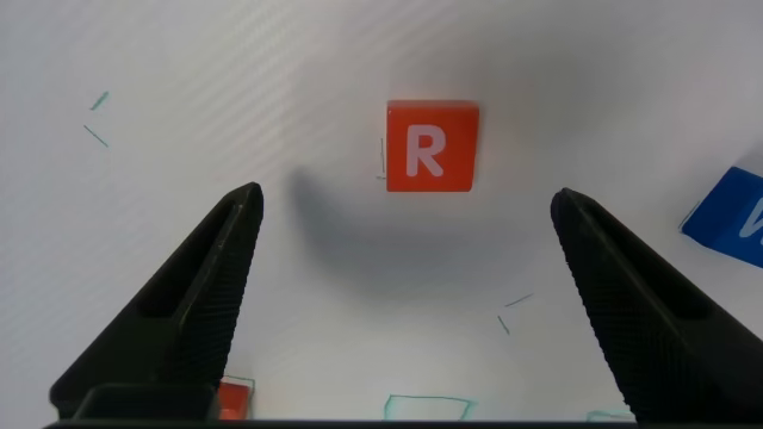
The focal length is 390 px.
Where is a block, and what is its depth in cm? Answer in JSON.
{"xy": [433, 126], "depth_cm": 12.2}
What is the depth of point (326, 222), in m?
0.16
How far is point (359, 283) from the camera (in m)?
0.17
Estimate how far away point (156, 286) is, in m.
0.08
